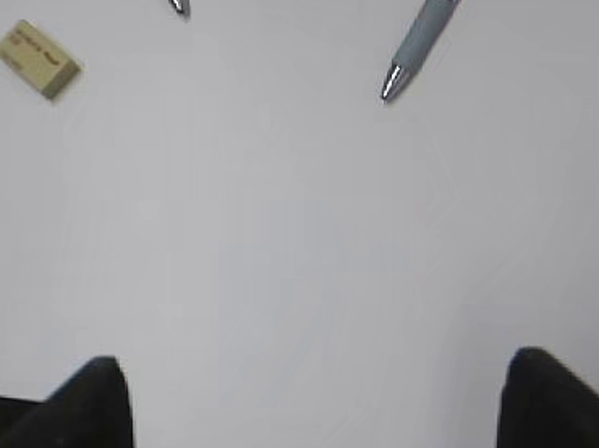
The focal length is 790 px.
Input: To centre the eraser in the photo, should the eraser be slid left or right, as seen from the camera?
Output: Right.
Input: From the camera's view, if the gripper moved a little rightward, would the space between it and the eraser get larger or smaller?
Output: Larger.
